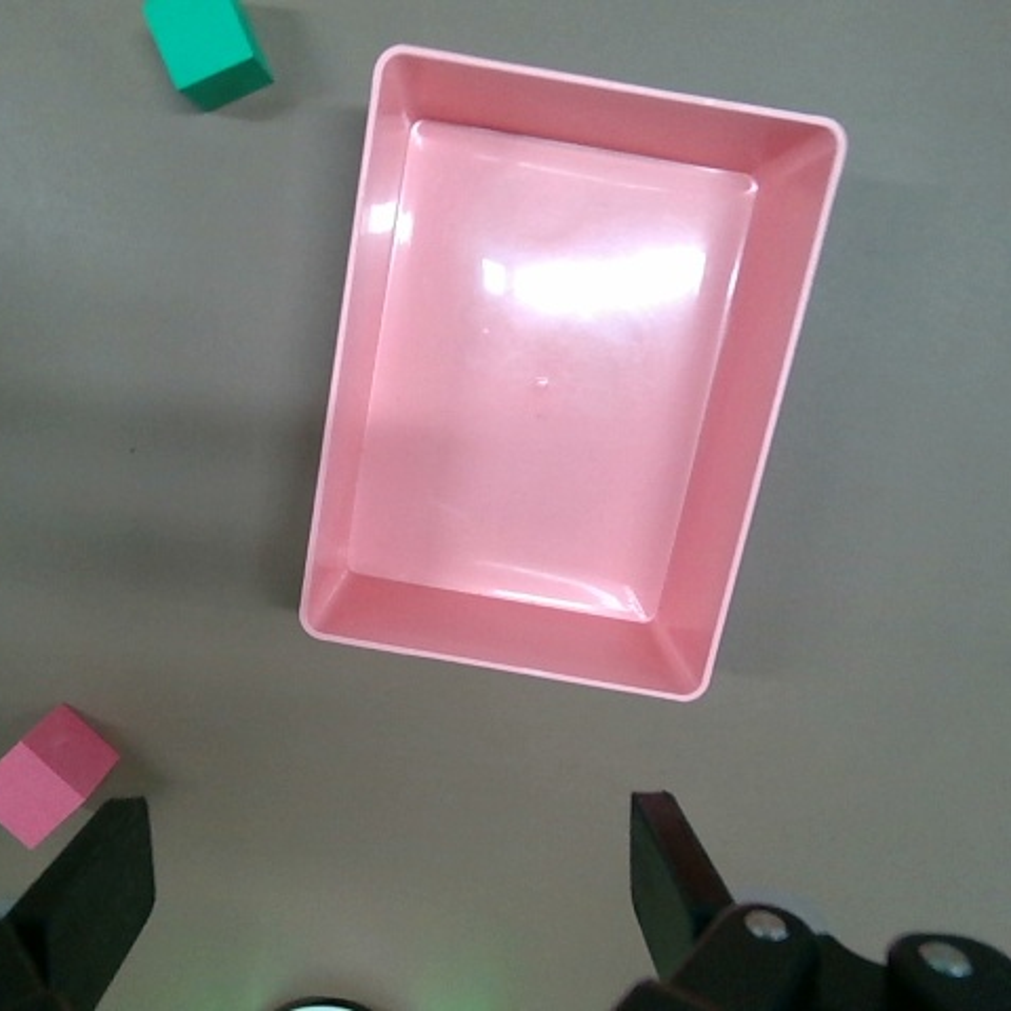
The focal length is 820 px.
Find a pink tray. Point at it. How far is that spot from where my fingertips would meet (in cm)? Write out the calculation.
Where the fingertips would meet: at (391, 805), depth ≈ 16.4 cm
Pink tray: at (774, 399), depth ≈ 44.3 cm
Forward = object depth - fingertip depth = 44.3 - 16.4 = 27.9 cm
Right of the fingertips ≈ 19.0 cm
Down from the fingertips ≈ -12.0 cm
Straight-line distance = sqrt(forward^2 + right^2 + down^2) = sqrt(27.9^2 + 19.0^2 + (-12.0)^2) = 35.8 cm
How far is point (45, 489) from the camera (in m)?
0.57
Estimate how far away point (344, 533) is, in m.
0.55
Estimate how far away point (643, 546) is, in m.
0.56
